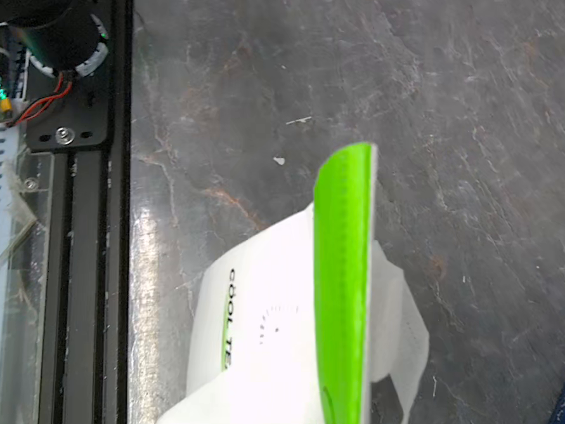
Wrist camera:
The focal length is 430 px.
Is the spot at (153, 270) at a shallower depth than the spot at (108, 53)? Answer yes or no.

yes

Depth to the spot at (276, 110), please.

426 mm

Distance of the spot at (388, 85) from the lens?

430 mm

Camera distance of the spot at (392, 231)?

379 mm

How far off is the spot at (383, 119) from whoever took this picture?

417 mm

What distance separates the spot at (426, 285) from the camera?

362 mm

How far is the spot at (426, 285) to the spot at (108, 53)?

364 mm

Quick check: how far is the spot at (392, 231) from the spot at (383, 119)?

110 mm

